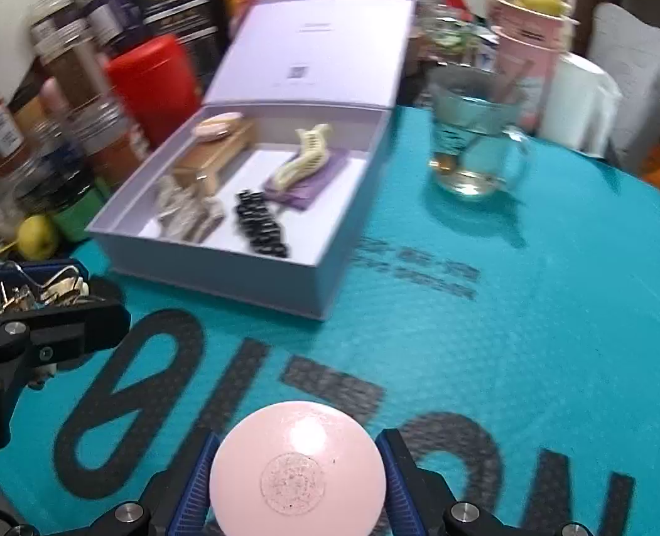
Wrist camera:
### Please report the distance between the lens and the spot at pixel [194, 321]. I need it in centimeters. Reply in plain English.
Measured from the camera, the spot at pixel [194, 321] is 28.8 centimeters away.

### So how far is the spot at pixel [98, 140] from the spot at pixel [450, 230]? I need it in centimeters. Reply in plain English.
Taking depth into account, the spot at pixel [98, 140] and the spot at pixel [450, 230] are 37.7 centimeters apart.

### Could you estimate how far the spot at pixel [98, 140] is from the camera? I need it in centimeters. Reply in plain English.
Seen from the camera, the spot at pixel [98, 140] lies at a depth of 36.1 centimeters.

